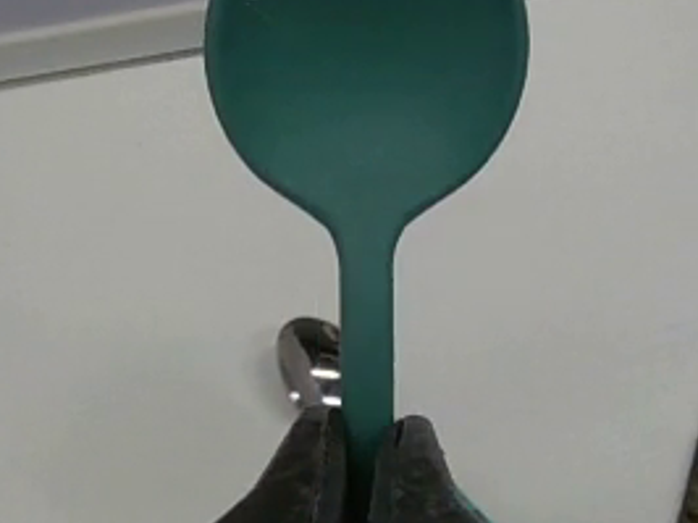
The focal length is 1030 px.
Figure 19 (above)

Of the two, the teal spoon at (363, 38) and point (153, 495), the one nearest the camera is the teal spoon at (363, 38).
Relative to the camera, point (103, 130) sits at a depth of 53.2 centimeters.
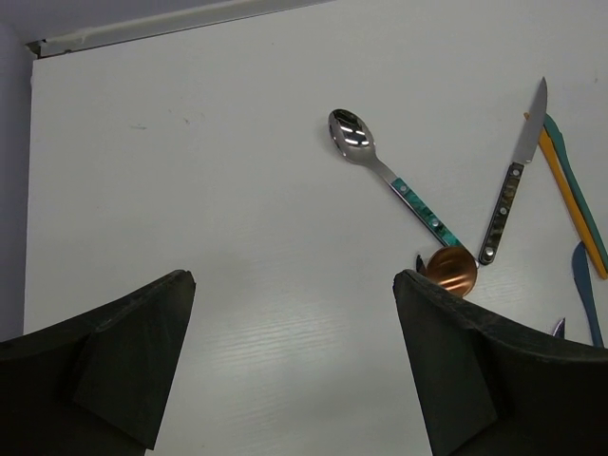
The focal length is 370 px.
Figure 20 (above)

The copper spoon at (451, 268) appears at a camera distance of 32.8 centimeters.
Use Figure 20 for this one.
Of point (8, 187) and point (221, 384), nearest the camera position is point (221, 384).
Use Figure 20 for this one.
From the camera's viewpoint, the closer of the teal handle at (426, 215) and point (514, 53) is the teal handle at (426, 215).
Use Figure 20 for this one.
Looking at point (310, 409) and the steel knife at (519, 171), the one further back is the steel knife at (519, 171).
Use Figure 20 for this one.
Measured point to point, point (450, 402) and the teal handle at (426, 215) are 28.8 centimeters apart.
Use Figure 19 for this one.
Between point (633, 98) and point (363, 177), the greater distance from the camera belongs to point (633, 98).
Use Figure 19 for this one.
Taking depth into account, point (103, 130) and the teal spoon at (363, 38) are 41.5 centimeters apart.
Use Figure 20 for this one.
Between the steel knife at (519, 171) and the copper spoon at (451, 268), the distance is 13.7 centimeters.
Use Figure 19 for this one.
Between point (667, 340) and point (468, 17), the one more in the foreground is point (468, 17).
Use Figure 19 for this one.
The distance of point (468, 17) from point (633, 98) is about 44.4 centimeters.
